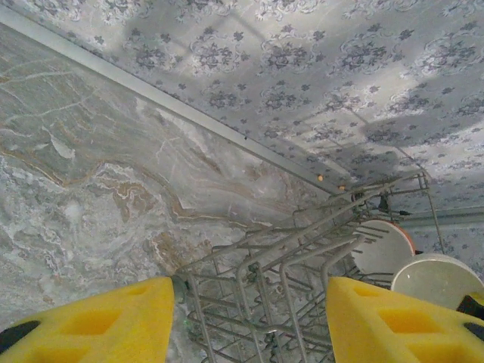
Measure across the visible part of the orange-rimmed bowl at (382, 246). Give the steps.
Physical size: about 9.8 cm
Opposite edges: (382, 272), (384, 220)
Apparent size = sqrt((384 - 382)^2 + (272 - 220)^2) = 52 px
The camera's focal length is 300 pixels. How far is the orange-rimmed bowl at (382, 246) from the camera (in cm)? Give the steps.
Distance = focal length * physical size / apparent size = 300 * 9.8 / 52 = 56.5 cm
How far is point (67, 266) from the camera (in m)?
0.307
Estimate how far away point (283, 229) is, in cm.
51.7
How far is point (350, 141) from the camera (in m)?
0.505
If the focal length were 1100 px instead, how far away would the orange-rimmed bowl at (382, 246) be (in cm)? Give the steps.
Distance = focal length * physical size / apparent size = 1100 * 9.8 / 52 = 207.3 cm
